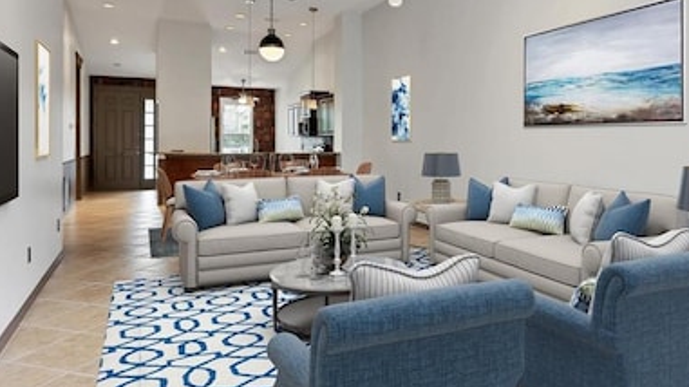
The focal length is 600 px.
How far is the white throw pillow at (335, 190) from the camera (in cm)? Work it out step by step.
Endpoints: (315, 186), (353, 190)
True size ≈ 37.8 cm
Size in the image = √((353 − 315)² + (190 − 186)²) = 38 px
Depth = focal length × true size / size in the image = 600 × 37.8 / 38 = 596.8 cm
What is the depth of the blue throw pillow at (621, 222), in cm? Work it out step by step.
Endpoints: (592, 239), (650, 200)
True size ≈ 48.1 cm
Size in the image = √((650 − 592)² + (239 − 200)²) = 70 px
Depth = focal length × true size / size in the image = 600 × 48.1 / 70 = 412.3 cm
